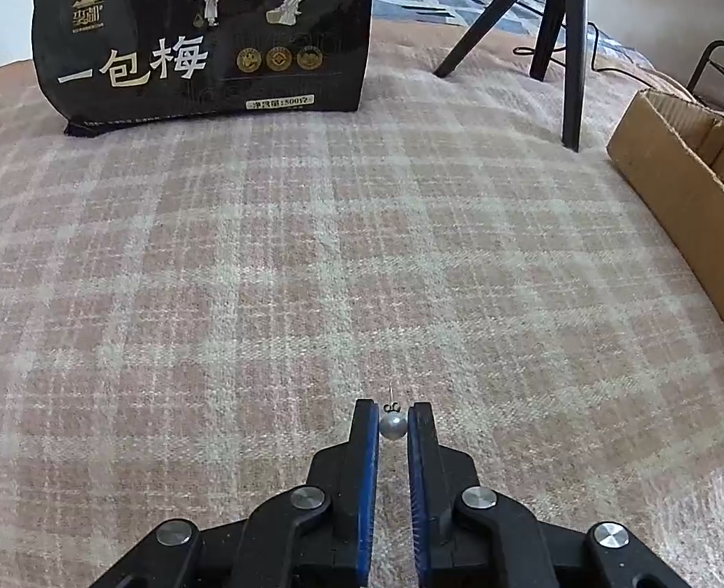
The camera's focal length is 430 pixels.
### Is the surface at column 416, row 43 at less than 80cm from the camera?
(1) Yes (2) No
1

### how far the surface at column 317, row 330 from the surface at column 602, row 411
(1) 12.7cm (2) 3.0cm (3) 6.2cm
1

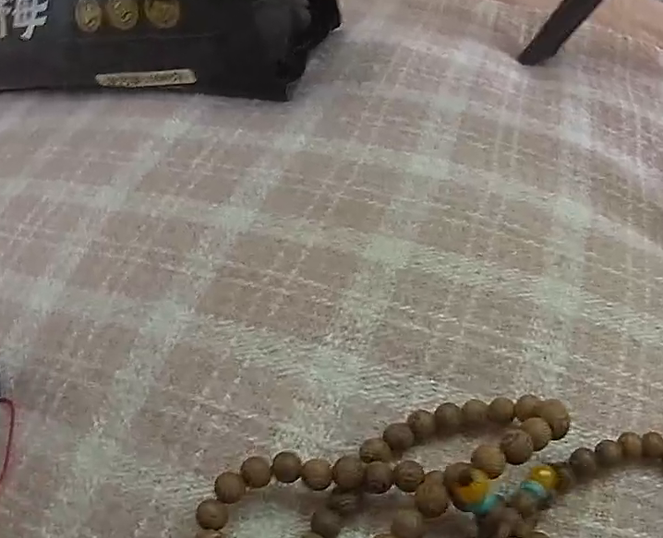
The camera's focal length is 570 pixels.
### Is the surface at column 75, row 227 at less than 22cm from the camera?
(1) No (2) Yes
2

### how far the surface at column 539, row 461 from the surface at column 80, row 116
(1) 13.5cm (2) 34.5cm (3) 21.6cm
3

